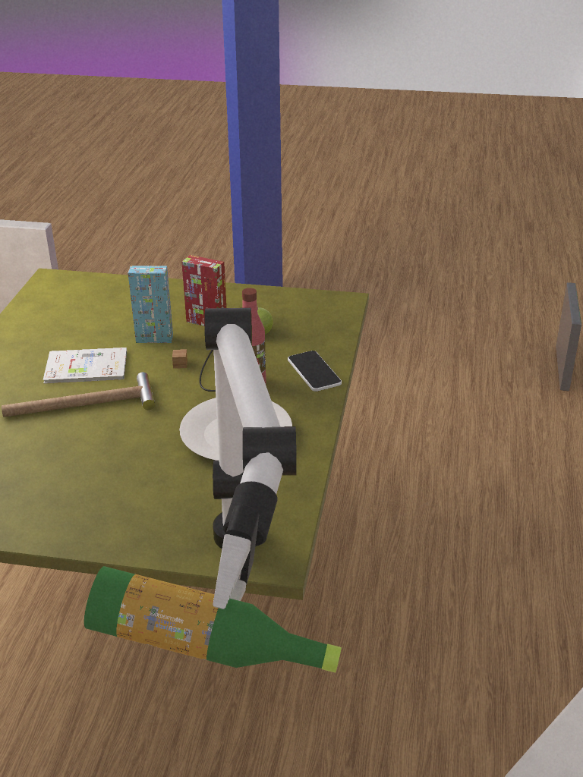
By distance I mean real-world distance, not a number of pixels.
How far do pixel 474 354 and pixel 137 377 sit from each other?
1.740 meters

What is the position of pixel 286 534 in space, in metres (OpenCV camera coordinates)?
(-0.009, 0.263, 1.737)

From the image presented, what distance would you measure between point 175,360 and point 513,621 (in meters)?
1.104

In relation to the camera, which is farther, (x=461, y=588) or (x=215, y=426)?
(x=461, y=588)

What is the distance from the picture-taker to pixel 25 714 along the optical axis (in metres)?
2.256

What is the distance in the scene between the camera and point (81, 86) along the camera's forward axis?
627.1cm

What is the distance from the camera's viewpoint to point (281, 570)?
5.456 feet

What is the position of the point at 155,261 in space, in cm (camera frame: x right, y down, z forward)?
(-58.8, -55.2, 418.8)

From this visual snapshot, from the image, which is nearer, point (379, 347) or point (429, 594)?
point (429, 594)

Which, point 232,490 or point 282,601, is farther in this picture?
point 282,601

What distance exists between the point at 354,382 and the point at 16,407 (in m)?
1.582

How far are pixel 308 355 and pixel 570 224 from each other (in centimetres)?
265.9

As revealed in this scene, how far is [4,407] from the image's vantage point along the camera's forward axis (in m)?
2.029

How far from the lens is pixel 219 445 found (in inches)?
63.56

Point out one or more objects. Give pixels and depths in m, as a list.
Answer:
- phone (314, 370): 2.167 m
- box (150, 304): 2.227 m

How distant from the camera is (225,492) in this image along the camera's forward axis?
5.345ft

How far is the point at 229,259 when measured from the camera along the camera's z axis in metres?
4.195

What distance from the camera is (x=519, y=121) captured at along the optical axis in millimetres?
5659
